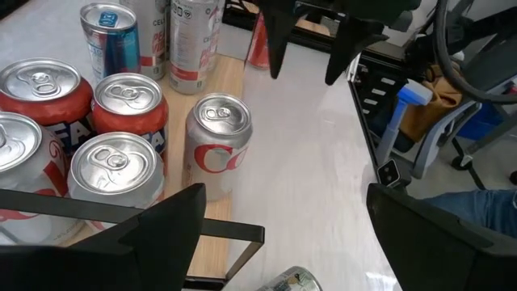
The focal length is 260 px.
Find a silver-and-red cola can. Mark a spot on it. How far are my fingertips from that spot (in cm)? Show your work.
Where the fingertips would meet: at (284, 194), depth ≈ 11.0 cm
Silver-and-red cola can: at (220, 128), depth ≈ 23.0 cm
Forward = object depth - fingertip depth = 23.0 - 11.0 = 12.0 cm
Right of the fingertips ≈ -4.6 cm
Down from the fingertips ≈ -3.6 cm
Distance = sqrt(forward^2 + right^2 + down^2) = sqrt(12.0^2 + (-4.6)^2 + (-3.6)^2) = 13.3 cm
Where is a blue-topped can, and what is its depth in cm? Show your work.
Position in the image: (108, 19)
Edges: (88, 44), (137, 32)
Apparent size = sqrt((137 - 88)^2 + (44 - 32)^2) = 50 px
Real size ≈ 5.0 cm
Depth = focal length * real size / apparent size = 260 * 5.0 / 50 = 26.0 cm
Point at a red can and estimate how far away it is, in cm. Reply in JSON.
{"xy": [130, 108], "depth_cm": 21.9}
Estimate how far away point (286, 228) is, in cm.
37.3
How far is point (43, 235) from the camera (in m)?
0.221
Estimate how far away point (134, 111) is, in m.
0.219
